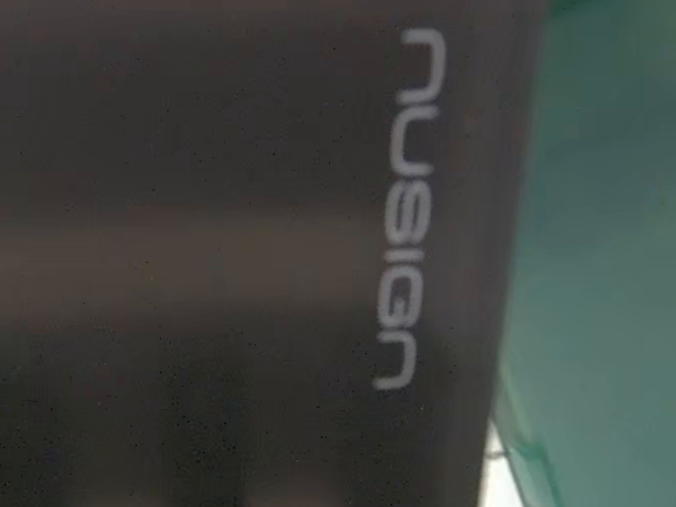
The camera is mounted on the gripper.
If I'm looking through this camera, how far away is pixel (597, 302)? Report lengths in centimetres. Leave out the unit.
16.7
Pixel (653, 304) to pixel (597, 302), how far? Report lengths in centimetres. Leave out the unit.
1.3
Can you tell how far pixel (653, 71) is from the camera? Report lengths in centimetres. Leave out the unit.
16.1
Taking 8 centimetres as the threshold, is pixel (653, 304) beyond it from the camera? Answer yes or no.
yes
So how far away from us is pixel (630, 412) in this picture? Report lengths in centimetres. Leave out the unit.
17.6
